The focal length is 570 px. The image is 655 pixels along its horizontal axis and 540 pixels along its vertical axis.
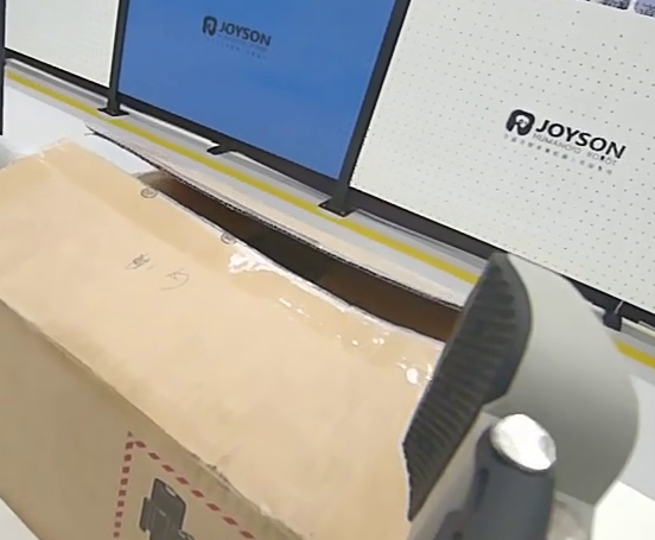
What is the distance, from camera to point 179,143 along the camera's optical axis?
283.6 centimetres

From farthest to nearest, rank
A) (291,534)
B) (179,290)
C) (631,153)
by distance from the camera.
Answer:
(631,153)
(179,290)
(291,534)

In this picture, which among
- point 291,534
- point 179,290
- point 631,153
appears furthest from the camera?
point 631,153

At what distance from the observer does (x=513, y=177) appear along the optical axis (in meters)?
2.412

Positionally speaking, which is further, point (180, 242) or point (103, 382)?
point (180, 242)

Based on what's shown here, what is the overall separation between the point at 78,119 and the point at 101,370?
290.3cm

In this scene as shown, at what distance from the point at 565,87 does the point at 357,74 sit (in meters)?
0.801

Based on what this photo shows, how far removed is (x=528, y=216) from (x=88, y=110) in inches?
88.61

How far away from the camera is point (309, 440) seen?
0.245 metres

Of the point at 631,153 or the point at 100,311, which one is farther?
the point at 631,153

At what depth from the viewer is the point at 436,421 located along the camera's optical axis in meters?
0.104

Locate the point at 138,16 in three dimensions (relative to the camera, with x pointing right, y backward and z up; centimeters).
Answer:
(-102.3, -290.1, 133.3)

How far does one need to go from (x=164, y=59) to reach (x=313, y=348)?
2998mm

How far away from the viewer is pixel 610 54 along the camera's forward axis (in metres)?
2.137

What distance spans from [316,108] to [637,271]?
1416mm

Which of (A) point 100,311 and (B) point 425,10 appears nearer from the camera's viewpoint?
(A) point 100,311

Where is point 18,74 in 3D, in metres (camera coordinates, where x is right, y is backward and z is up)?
(-1.911, -3.198, 1.168)

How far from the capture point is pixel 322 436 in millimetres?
249

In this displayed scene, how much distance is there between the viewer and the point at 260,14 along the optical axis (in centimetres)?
261.8

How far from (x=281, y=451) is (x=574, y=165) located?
90.46 inches

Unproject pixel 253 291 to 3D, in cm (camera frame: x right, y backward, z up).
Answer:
(-4.1, -29.8, -1.6)

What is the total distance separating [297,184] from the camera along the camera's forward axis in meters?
2.780

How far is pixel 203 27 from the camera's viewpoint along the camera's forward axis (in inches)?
108.68
